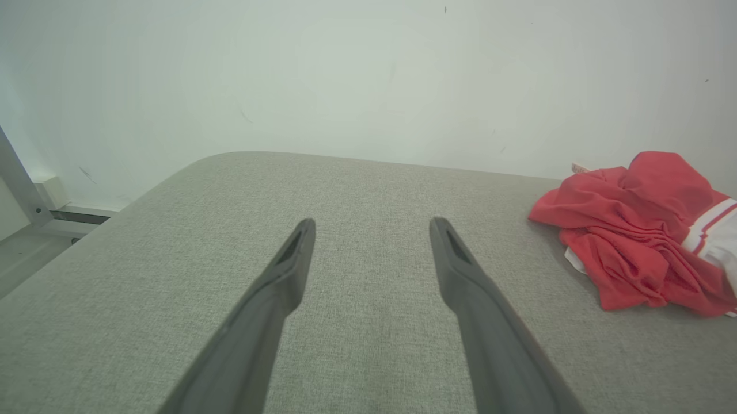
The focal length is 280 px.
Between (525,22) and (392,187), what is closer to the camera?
(392,187)

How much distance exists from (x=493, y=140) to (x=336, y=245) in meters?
0.494

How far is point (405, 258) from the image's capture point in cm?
25.5

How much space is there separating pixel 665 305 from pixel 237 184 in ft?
1.537

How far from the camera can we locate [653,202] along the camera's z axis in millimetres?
223

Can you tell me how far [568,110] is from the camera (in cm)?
56.3

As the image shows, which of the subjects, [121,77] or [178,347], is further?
[121,77]

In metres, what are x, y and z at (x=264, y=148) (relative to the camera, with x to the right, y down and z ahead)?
(-0.237, -0.160, 0.634)

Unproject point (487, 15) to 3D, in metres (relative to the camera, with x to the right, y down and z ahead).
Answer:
(0.218, -0.370, 0.491)

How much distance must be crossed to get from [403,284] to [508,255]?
0.375 ft

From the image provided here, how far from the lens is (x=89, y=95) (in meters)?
0.588

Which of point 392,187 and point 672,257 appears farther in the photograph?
point 392,187

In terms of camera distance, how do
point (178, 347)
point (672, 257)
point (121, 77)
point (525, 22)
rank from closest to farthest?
point (178, 347) < point (672, 257) < point (525, 22) < point (121, 77)

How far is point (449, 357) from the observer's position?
0.188 meters

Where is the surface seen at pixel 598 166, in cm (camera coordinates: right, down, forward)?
(52.5, -11.8, 61.6)

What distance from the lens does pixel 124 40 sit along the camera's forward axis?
0.533 meters

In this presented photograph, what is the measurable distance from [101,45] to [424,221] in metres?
0.746

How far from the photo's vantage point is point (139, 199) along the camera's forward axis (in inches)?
13.52

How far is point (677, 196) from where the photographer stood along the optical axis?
0.215m

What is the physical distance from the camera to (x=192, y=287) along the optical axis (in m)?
0.220

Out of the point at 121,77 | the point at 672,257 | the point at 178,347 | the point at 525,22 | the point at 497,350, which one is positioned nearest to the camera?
the point at 497,350

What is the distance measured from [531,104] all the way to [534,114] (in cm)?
2.2

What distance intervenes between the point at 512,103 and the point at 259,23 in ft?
1.708
